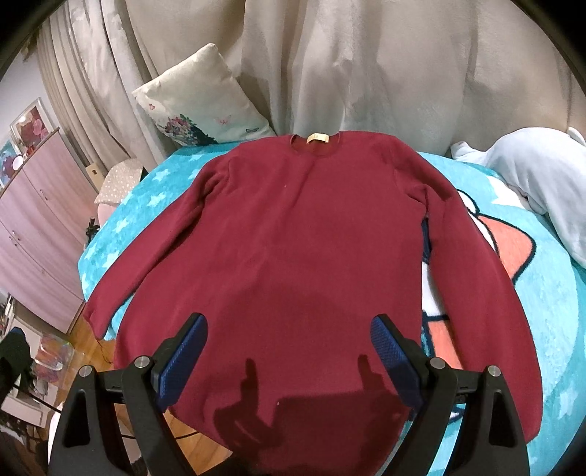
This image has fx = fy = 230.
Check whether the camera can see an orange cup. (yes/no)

no

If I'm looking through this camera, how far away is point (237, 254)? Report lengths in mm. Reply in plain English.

Looks like 269 mm.

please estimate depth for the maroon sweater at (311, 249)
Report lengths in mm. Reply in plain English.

Its depth is about 253 mm.

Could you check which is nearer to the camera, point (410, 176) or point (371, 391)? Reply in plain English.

Point (371, 391), it seems.

